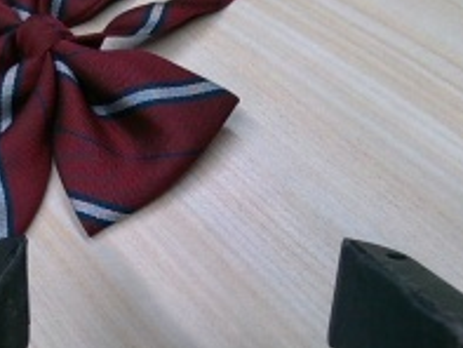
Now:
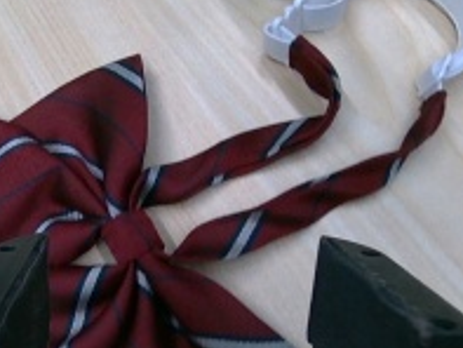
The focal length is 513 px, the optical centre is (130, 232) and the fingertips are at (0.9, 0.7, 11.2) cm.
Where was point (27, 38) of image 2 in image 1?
out of view
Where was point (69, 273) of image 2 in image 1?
out of view
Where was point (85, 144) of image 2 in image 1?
out of view
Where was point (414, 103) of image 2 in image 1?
out of view
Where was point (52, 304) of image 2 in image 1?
out of view
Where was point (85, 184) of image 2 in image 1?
out of view
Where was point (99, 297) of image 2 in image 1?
[22, 96]
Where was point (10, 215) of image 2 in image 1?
out of view
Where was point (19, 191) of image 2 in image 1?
out of view
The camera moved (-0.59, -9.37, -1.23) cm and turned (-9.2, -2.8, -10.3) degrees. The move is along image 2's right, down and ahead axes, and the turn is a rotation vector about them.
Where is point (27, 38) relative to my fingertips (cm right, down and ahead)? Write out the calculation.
Match in image 1: out of view, so can't triangulate
Depth ≈ 20.3 cm
Right of the camera = (x - centre x) * depth / focal length = (27 - 130) * 20.3 / 513 = -4.1 cm
Down from the camera = (y - centre y) * depth / focal length = (38 - 232) * 20.3 / 513 = -7.7 cm
From the fingertips = (right, down, depth) - fingertips = (-4.1, -7.7, 20.3) - (0.9, 0.7, 11.2) = (-5.0, -8.4, 9.1) cm
Would the fingertips close on that exact spot? no
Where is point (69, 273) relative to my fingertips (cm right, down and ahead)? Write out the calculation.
Match in image 1: out of view, so can't triangulate
Depth ≈ 16.7 cm
Right of the camera = (x - centre x) * depth / focal length = (69 - 130) * 16.7 / 513 = -2.0 cm
Down from the camera = (y - centre y) * depth / focal length = (273 - 232) * 16.7 / 513 = 1.3 cm
From the fingertips = (right, down, depth) - fingertips = (-2.0, 1.3, 16.7) - (0.9, 0.7, 11.2) = (-2.9, 0.6, 5.5) cm
Would the fingertips close on that exact spot? no
